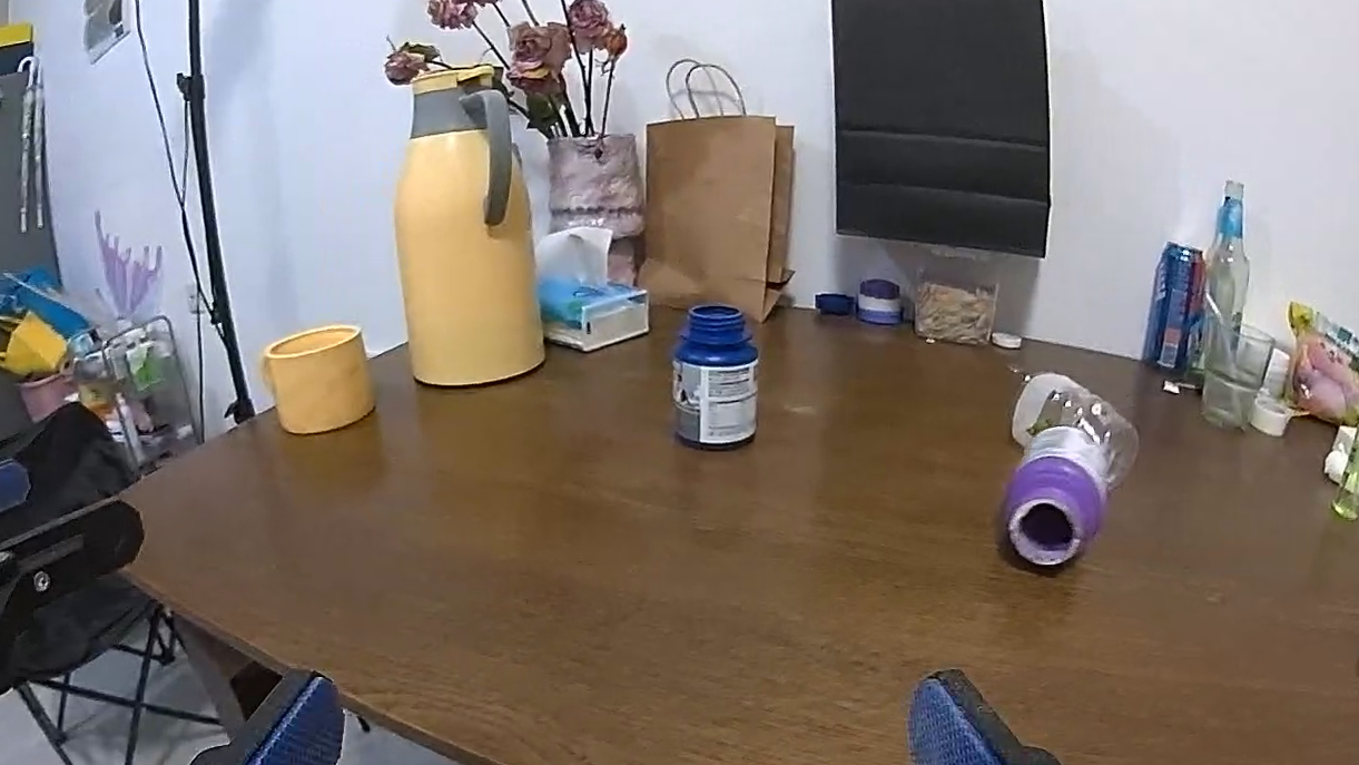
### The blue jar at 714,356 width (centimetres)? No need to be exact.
6

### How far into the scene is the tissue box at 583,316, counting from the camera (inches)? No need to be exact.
28

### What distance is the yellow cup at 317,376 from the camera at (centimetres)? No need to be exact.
55

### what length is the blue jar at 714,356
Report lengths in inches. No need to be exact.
4

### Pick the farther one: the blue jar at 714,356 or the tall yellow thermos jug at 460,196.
tall yellow thermos jug

